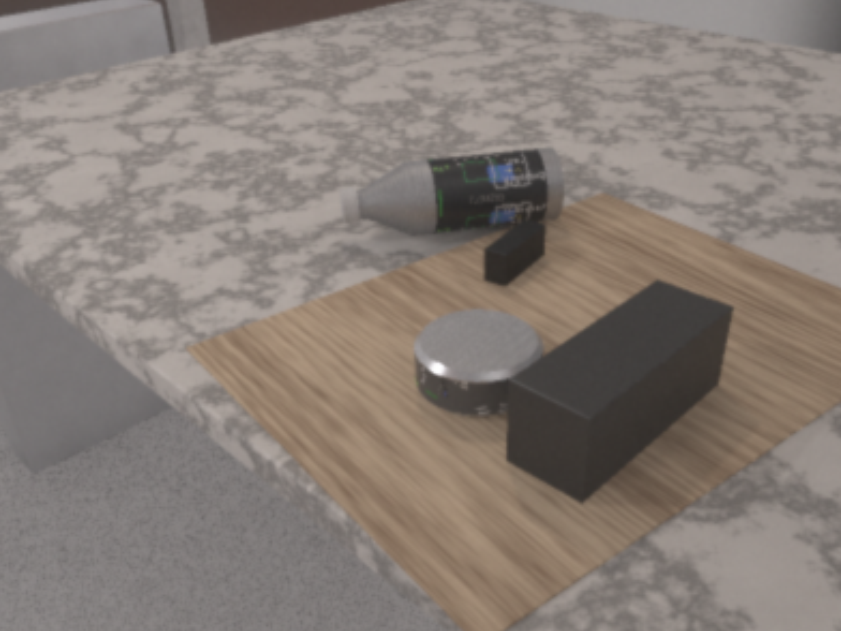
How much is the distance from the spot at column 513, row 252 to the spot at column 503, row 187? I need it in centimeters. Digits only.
9
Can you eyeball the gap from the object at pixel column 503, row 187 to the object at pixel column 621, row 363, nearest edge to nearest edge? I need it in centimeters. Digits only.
21
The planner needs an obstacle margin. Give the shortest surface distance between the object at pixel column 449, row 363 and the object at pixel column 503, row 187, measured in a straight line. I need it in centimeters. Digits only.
17
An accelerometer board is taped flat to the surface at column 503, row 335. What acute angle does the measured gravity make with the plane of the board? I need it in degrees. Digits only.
90
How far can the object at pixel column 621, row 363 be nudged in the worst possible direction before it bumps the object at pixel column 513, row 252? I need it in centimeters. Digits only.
14
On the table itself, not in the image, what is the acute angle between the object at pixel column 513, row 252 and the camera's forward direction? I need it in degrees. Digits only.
36
